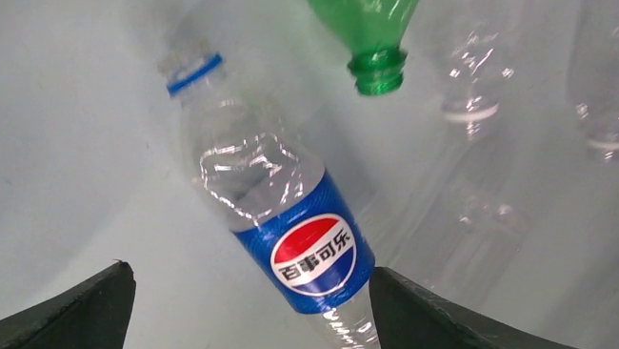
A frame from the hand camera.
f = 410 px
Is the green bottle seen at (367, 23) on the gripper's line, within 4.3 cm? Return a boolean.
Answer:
false
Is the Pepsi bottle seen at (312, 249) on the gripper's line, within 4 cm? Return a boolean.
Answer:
false
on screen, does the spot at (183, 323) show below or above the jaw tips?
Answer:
In the image, the spot at (183, 323) is below the jaw tips.
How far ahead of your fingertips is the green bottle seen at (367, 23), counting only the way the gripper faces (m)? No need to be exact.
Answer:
The green bottle seen at (367, 23) is 0.12 m ahead.
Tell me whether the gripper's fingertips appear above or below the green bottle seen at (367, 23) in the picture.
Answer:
In the picture, the gripper's fingertips are below the green bottle seen at (367, 23).
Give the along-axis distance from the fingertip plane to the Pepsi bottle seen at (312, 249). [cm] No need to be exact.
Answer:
5 cm along the approach axis.
